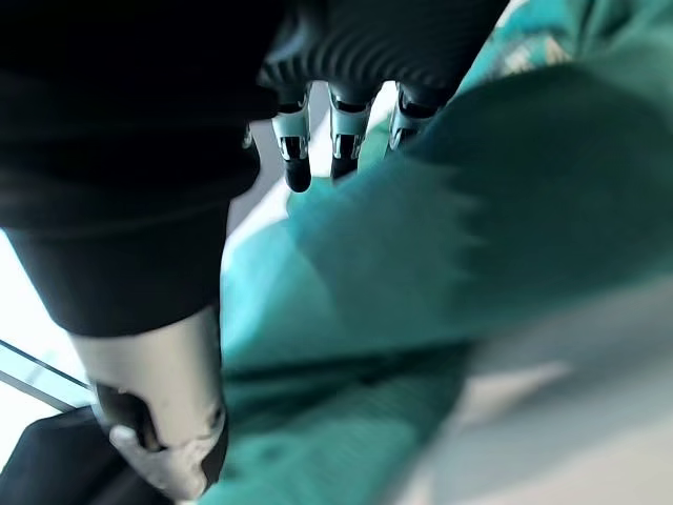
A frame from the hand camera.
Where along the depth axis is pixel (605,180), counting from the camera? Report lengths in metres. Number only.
0.095
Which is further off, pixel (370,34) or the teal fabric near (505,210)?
teal fabric near (505,210)
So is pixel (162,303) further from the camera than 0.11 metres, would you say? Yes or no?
no
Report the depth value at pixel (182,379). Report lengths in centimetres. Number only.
7.3
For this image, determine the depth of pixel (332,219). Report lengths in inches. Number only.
4.1
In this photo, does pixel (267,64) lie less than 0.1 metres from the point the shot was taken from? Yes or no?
yes
